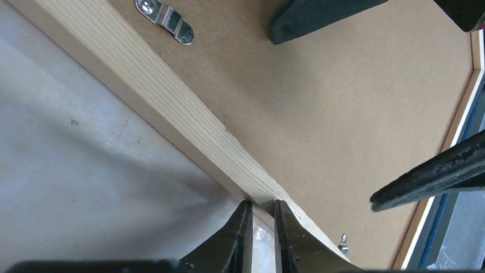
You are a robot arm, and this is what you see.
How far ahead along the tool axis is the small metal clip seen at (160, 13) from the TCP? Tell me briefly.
Estimated 3.2 centimetres.
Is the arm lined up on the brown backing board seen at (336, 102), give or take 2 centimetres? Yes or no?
no
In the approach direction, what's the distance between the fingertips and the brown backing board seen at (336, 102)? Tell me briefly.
7.7 centimetres more.
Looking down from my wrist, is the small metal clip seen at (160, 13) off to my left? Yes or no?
yes
